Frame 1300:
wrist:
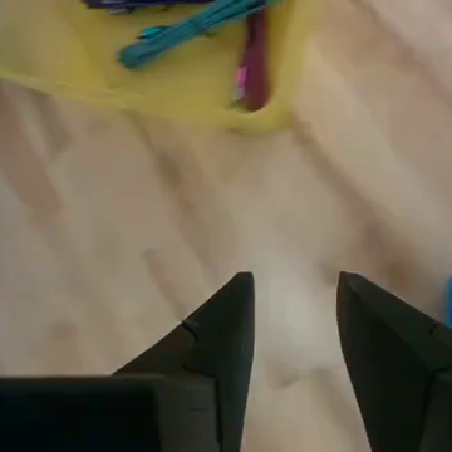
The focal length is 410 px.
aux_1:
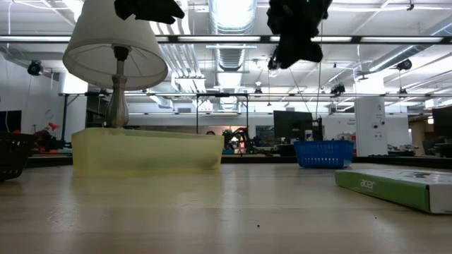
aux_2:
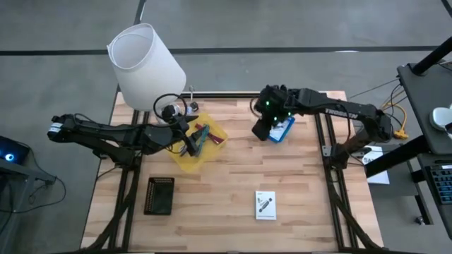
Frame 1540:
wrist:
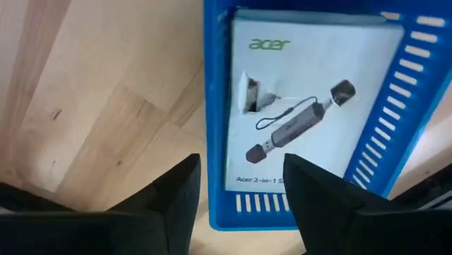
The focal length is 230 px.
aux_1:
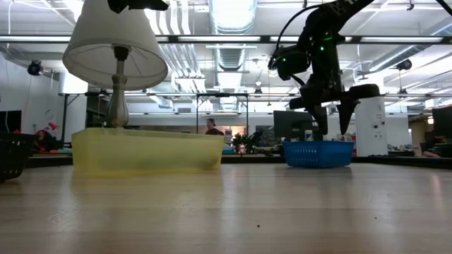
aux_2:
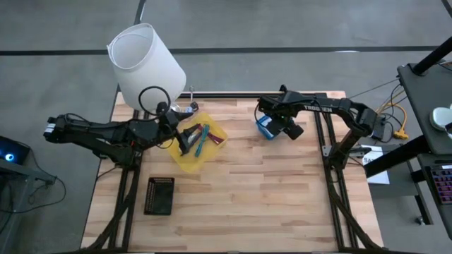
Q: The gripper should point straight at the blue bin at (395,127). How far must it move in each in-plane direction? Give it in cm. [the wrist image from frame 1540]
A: Right: 8.5 cm, then up: 1.1 cm.
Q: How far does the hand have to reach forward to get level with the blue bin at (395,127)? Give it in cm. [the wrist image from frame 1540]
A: Approximately 2.3 cm.
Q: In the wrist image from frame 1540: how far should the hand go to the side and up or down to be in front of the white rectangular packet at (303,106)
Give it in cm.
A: Right: 3.5 cm, then up: 2.0 cm.
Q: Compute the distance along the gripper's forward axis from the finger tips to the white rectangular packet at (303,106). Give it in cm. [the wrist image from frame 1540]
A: Approximately 3.3 cm.
